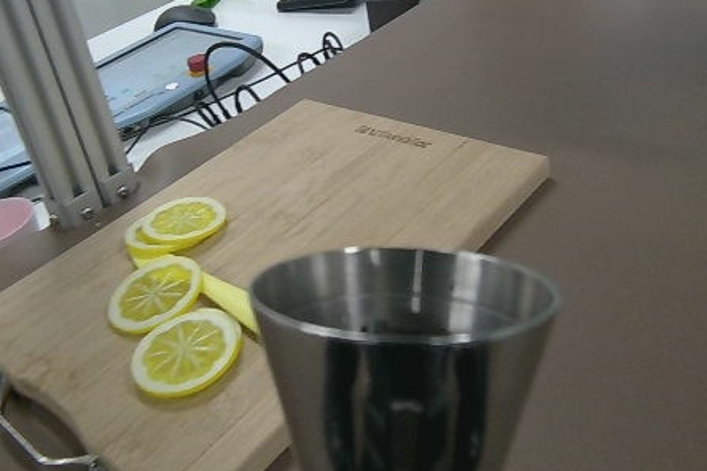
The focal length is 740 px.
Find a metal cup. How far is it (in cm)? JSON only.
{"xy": [402, 352], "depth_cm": 9.5}
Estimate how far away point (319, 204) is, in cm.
51.2
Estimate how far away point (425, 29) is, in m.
0.806
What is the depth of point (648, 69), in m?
0.634
